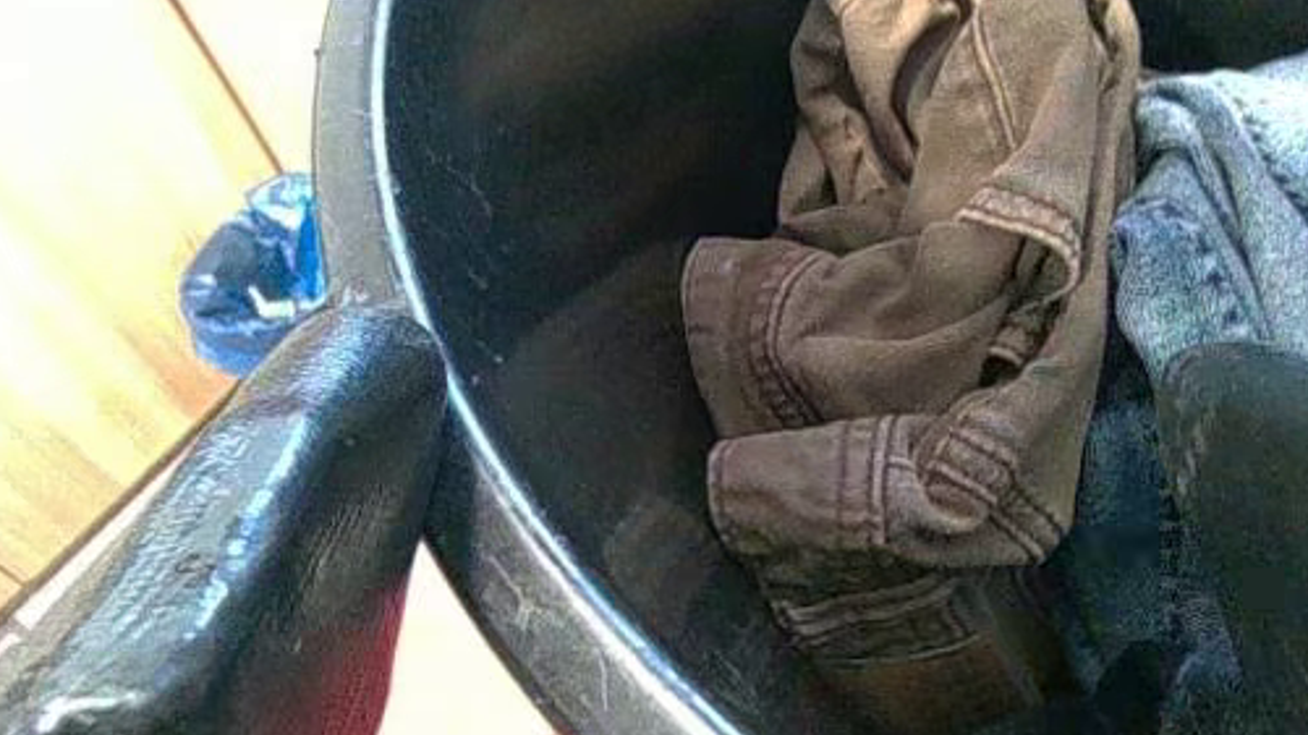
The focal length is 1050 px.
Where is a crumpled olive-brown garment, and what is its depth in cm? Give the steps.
Position in the image: (909, 278)
Endpoints: (690, 253), (1106, 336)
Size in pixels = √((1106 - 690)² + (336 - 253)²) = 424 px
Physical size ≈ 9.4 cm
Depth = focal length × physical size / size in pixels = 1050 × 9.4 / 424 = 23.3 cm
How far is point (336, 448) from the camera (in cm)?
7.5
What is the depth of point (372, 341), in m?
0.09
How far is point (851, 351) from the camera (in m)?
0.23
